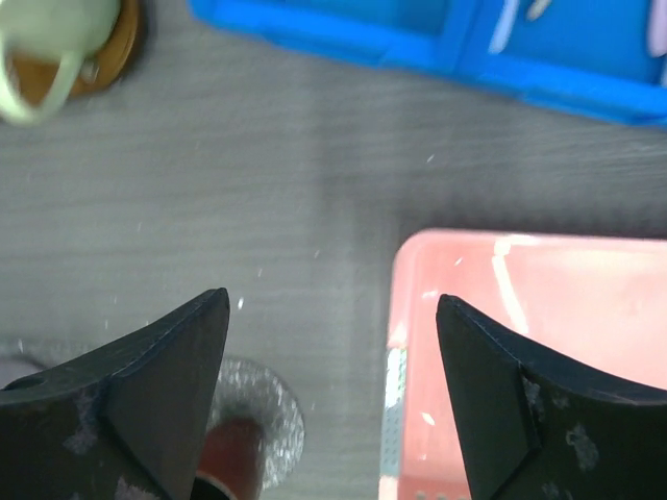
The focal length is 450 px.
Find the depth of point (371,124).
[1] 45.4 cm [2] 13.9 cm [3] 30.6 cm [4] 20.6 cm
3
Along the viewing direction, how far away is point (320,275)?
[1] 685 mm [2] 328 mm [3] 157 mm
2
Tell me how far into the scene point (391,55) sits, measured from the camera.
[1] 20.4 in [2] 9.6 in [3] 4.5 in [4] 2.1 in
2
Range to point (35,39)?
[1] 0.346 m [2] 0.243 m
2
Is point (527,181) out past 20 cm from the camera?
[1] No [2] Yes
2
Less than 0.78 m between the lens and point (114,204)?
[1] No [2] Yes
2
